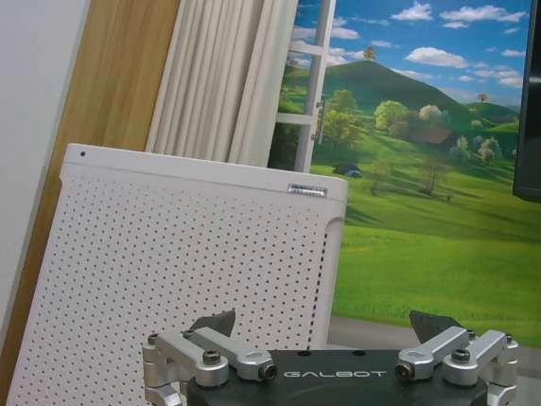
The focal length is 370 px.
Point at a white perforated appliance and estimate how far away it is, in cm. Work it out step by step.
Position in the image: (163, 241)
Edge pixels: (34, 297), (325, 337)
Apparent size = sqrt((325 - 34)^2 + (337 - 297)^2) = 294 px
Real size ≈ 54.3 cm
Depth = focal length * real size / apparent size = 370 * 54.3 / 294 = 68.3 cm
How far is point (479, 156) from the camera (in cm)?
116.8
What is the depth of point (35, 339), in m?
0.674
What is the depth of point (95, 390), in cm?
65.0
